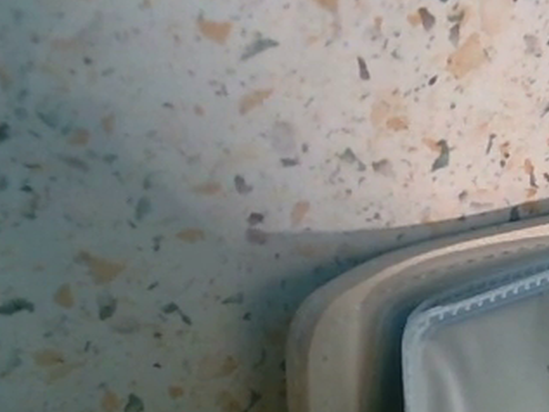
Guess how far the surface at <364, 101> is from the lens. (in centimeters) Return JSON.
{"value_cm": 7.2}
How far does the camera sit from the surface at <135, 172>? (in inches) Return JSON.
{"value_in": 2.5}
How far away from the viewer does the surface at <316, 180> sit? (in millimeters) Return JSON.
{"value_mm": 73}
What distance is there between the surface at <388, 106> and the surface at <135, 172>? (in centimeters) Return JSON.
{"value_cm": 2.8}
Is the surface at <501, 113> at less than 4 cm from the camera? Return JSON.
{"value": false}
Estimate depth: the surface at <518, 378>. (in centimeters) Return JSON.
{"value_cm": 9.0}
